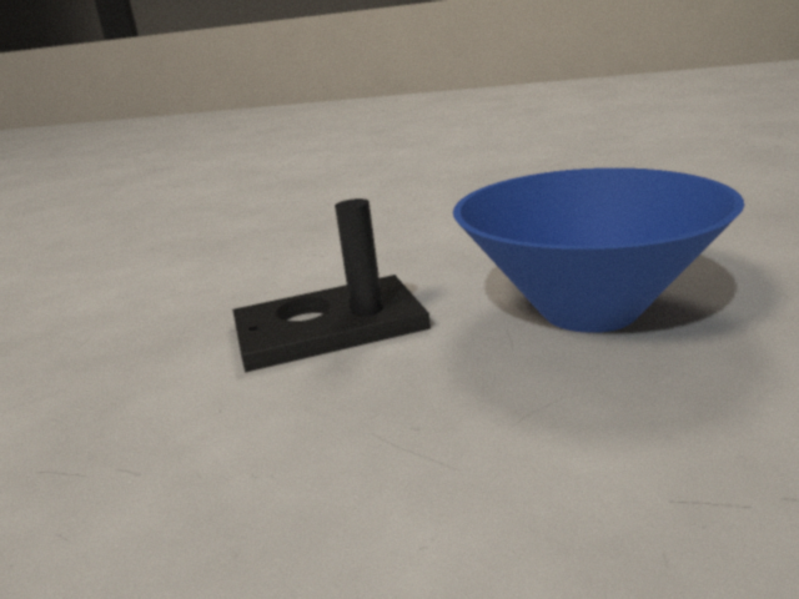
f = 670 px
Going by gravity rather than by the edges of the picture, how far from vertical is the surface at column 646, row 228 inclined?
Roughly 36 degrees.
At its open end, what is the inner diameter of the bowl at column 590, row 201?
Roughly 105 mm.
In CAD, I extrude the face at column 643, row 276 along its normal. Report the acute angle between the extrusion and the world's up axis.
Roughly 54 degrees.
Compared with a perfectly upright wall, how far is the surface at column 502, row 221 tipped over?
Roughly 36 degrees.
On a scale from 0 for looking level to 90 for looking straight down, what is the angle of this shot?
Roughly 24 degrees.
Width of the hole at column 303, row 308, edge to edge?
Roughly 26 mm.
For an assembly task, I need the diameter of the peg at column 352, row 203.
Roughly 15 mm.
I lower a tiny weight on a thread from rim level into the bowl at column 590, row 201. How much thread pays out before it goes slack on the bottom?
Roughly 45 mm.
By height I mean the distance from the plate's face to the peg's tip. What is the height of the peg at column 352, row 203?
Roughly 49 mm.
